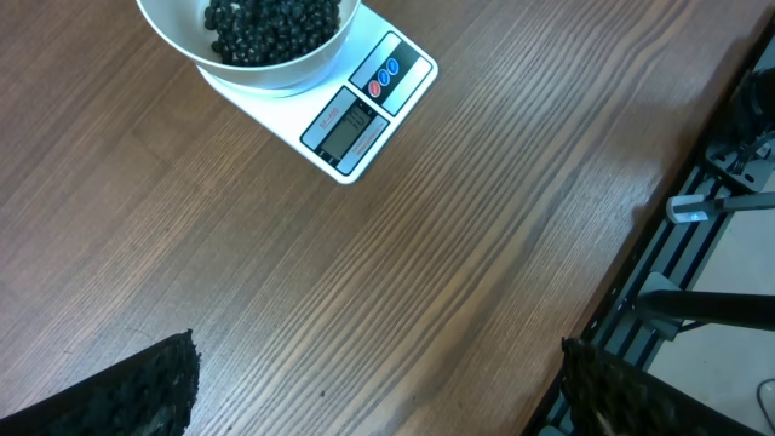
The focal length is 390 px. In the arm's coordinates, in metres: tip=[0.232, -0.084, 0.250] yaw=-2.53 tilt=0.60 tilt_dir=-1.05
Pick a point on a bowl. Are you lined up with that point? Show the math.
Bowl: pixel (195, 35)
Spot straight below the gripper: (368, 298)
Gap right in the image ≈ -0.148 m
Gap up in the image ≈ 0.215 m
Image right, in the arm's axes = (cos(yaw), sin(yaw)) = (cos(-2.53), sin(-2.53)) = (-0.819, -0.574)
Image up, in the arm's axes = (-sin(yaw), cos(yaw)) = (0.574, -0.819)
Move = gap right × image right + gap up × image up = -0.148 × (-0.819, -0.574) + 0.215 × (0.574, -0.819) = (0.245, -0.091) m
Goal = tip + move = (0.232, -0.084) + (0.245, -0.091) = (0.477, -0.175) m
Distance to move = √(0.245² + (-0.091)²) = 0.261 m
Lined up (within 0.02 m)? 0.261 ≥ 0.02, so no
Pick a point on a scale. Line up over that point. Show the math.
Scale: pixel (337, 114)
Spot straight below the gripper: (368, 298)
Gap right in the image ≈ -0.032 m
Gap up in the image ≈ 0.164 m
Image right, in the arm's axes = (cos(yaw), sin(yaw)) = (cos(-2.53), sin(-2.53)) = (-0.819, -0.574)
Image up, in the arm's axes = (-sin(yaw), cos(yaw)) = (0.574, -0.819)
Move = gap right × image right + gap up × image up = -0.032 × (-0.819, -0.574) + 0.164 × (0.574, -0.819) = (0.120, -0.116) m
Goal = tip + move = (0.232, -0.084) + (0.120, -0.116) = (0.352, -0.200) m
Distance to move = √(0.120² + (-0.116)²) = 0.167 m
Lined up already (within 0.02 m)? 0.167 ≥ 0.02, so no
